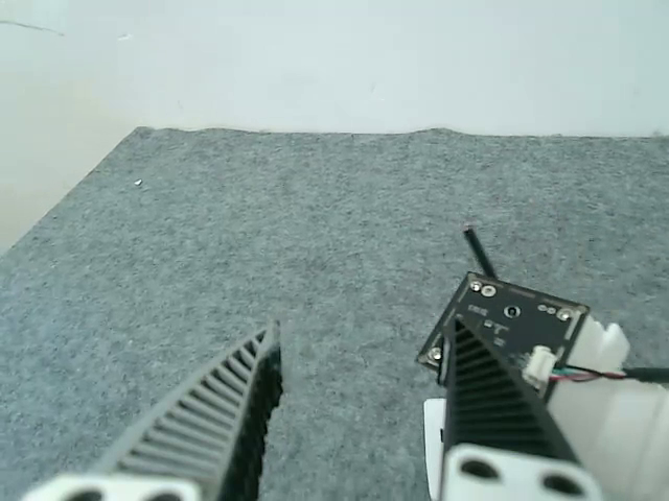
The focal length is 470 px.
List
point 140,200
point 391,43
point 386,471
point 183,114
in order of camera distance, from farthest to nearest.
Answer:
point 183,114 > point 140,200 > point 391,43 > point 386,471

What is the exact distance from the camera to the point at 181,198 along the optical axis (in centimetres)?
45.0

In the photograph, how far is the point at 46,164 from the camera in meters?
0.653

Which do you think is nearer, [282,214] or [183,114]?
[282,214]

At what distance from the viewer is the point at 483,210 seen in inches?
14.60

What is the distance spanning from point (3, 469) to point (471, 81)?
0.444 meters

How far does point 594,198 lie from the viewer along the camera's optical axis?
0.359 meters

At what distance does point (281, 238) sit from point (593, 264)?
0.748ft

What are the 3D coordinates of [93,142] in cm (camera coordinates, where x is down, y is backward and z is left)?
(-13.7, -59.7, 30.1)

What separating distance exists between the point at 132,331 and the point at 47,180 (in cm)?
45.2

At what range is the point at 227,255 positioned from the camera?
0.384 metres

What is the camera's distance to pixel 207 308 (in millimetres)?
347

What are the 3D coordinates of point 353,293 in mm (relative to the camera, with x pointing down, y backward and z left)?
(30, -333, -15)

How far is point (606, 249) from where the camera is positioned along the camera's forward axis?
12.71 inches

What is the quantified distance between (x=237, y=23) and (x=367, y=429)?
1.185 ft

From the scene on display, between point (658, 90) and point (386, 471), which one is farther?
point (658, 90)

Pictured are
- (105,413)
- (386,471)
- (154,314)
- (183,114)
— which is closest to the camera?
(386,471)

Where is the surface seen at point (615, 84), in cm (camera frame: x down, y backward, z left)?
(-13.5, -38.1, -22.8)

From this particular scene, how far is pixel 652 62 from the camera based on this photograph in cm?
36.1

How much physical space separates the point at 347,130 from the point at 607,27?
0.234 m

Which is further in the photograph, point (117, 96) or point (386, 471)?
point (117, 96)

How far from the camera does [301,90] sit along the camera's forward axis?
0.461m

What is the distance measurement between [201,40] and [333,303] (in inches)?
11.53
